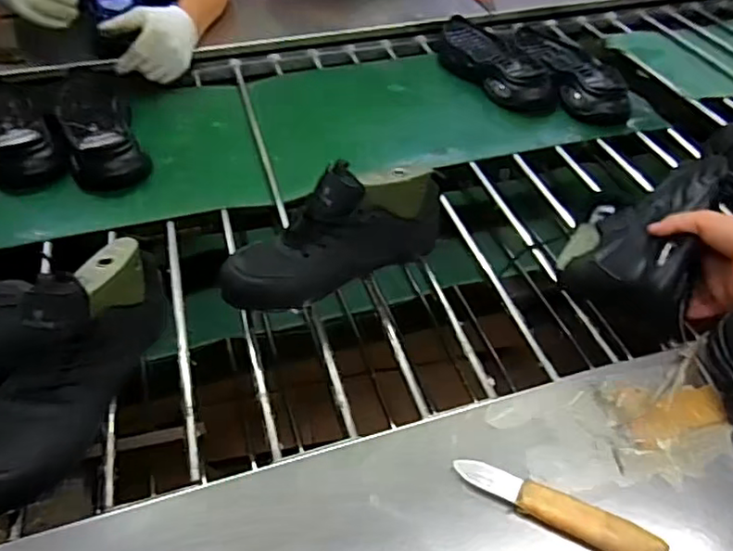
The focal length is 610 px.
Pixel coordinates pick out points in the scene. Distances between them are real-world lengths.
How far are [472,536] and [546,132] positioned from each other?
663 mm

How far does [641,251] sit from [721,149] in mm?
311

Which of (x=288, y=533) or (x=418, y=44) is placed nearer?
(x=288, y=533)

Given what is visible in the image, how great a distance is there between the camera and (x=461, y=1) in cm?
121.8

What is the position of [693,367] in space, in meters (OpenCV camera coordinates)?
(0.315, 0.088, 0.571)

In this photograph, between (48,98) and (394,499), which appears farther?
(48,98)

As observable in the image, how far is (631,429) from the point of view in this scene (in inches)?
20.15

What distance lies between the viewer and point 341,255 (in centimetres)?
65.0

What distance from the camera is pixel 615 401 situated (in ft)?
1.758

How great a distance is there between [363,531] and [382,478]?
4.5 cm

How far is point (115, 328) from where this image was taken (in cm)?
56.5

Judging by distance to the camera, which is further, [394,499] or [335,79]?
[335,79]

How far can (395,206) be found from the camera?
0.652 metres

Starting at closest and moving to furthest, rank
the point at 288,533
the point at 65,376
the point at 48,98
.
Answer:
the point at 288,533, the point at 65,376, the point at 48,98

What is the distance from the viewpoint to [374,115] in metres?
0.981

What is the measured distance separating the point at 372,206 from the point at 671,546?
0.403 meters

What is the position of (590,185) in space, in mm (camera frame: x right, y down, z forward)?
(307, -122, 826)

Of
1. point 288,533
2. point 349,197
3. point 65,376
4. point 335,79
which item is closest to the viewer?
point 288,533

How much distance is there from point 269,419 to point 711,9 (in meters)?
1.279

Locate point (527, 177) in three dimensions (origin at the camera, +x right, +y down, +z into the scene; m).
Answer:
(0.224, -0.135, 0.841)

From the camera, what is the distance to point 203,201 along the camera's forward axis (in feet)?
2.645

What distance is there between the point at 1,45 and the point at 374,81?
0.779m

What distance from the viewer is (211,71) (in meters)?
1.065
